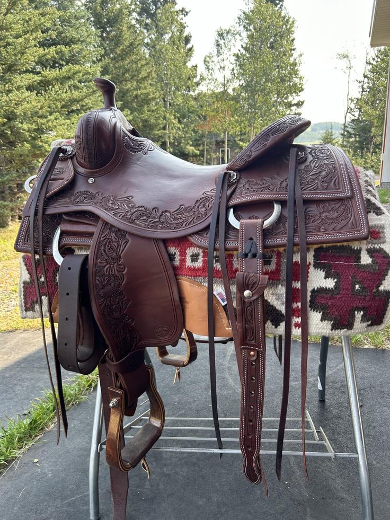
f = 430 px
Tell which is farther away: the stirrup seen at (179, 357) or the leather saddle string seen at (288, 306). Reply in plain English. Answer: The more distant is the stirrup.
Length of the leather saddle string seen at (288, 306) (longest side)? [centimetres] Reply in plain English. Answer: Looks like 59.4 centimeters.
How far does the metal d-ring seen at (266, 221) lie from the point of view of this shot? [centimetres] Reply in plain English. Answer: It's about 77.4 centimeters away.
